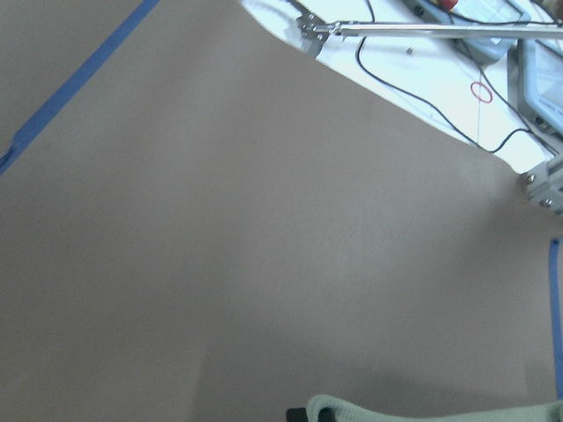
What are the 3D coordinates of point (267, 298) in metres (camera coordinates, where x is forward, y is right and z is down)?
(0.245, -0.008, 0.051)

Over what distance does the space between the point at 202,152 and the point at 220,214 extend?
4.7 cm

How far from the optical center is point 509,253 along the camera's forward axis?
13.44 inches

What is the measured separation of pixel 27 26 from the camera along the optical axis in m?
0.270

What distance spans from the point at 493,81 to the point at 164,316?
675 mm

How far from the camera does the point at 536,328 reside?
1.027 ft

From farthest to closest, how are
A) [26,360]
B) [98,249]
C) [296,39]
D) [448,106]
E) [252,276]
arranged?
1. [448,106]
2. [296,39]
3. [252,276]
4. [98,249]
5. [26,360]

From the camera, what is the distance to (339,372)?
238mm

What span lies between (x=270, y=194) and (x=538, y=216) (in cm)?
26.2

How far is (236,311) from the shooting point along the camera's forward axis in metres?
0.234

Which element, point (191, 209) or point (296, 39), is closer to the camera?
point (191, 209)

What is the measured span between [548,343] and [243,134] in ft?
0.916

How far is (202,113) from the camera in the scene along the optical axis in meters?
0.290

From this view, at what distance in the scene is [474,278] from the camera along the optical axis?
0.313m

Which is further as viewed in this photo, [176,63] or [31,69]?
[176,63]

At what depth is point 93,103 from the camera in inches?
10.31

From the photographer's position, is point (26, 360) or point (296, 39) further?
point (296, 39)

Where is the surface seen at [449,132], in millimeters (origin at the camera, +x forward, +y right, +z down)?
(571, 235, -113)

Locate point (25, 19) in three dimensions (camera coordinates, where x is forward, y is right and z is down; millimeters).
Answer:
(271, -172, -130)

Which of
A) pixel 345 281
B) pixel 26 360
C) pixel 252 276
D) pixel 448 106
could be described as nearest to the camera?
pixel 26 360

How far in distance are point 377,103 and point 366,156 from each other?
0.066 metres

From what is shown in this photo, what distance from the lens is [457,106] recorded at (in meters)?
0.605

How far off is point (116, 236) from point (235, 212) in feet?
0.238
